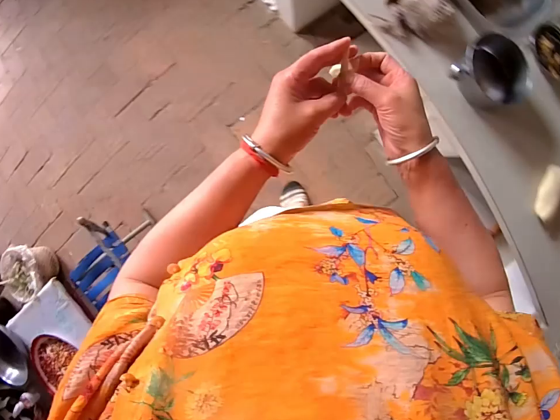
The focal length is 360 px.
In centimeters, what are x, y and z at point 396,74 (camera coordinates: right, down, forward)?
(12.9, -14.9, 35.9)

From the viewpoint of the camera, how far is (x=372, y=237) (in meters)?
0.287

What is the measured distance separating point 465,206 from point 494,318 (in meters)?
0.147

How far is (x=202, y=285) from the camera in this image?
0.834 ft

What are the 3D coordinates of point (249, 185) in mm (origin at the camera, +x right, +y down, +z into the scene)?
(-30, -24, 355)

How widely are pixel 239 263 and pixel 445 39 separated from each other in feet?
1.872

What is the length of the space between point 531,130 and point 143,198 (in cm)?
139.6

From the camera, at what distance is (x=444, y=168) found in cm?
35.0

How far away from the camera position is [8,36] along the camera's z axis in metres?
1.425

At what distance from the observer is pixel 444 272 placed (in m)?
0.258

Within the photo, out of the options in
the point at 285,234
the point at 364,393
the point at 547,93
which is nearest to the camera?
the point at 364,393

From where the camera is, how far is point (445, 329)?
0.726 feet

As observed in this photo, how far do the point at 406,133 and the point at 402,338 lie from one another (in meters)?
0.207

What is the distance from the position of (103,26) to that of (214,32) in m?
0.564

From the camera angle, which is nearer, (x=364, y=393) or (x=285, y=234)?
(x=364, y=393)

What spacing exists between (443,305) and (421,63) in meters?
0.493

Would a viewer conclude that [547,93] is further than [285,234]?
Yes

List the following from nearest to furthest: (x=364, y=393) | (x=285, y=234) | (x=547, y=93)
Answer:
(x=364, y=393) → (x=285, y=234) → (x=547, y=93)

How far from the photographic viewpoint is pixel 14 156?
1486 millimetres

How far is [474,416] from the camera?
173mm

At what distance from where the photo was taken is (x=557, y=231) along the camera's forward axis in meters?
0.597

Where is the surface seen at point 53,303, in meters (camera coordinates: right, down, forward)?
(-0.796, 0.329, 1.043)
